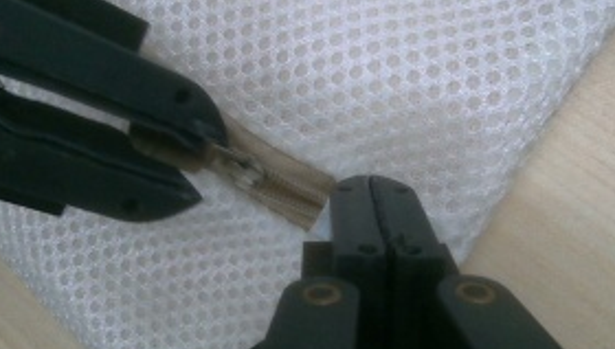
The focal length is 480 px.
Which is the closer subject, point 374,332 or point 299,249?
point 374,332

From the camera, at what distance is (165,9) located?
0.401 feet

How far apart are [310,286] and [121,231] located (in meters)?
0.077

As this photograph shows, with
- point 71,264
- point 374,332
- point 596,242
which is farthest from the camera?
point 71,264

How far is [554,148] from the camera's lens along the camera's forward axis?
104 mm

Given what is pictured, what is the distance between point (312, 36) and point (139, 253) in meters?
0.069

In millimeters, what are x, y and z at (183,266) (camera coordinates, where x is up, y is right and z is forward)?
(-23, -31, 119)

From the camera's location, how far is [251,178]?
114mm

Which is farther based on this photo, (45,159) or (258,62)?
(258,62)

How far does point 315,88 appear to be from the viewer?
0.367 feet

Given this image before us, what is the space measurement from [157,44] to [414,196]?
0.078m

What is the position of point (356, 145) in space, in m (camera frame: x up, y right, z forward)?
(0.007, 0.011, 0.110)

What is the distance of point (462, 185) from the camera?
10.4 centimetres

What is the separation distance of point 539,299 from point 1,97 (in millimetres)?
113

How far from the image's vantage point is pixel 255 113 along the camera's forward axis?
116 mm

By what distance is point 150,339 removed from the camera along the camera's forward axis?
0.392ft

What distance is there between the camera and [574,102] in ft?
0.338
